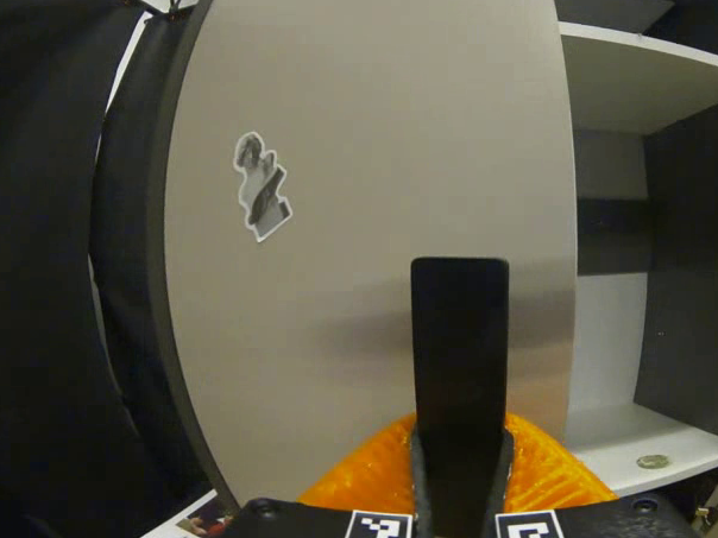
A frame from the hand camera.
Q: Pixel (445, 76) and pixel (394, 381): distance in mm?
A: ~196 mm
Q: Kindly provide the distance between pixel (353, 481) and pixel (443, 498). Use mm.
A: ~38 mm
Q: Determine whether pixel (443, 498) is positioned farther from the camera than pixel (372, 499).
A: Yes
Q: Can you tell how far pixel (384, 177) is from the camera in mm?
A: ~194 mm
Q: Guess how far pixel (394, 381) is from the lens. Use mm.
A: ~205 mm
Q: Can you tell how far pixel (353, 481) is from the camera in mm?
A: ~94 mm
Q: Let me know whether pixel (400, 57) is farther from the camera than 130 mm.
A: Yes
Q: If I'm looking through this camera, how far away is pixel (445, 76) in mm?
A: ~182 mm
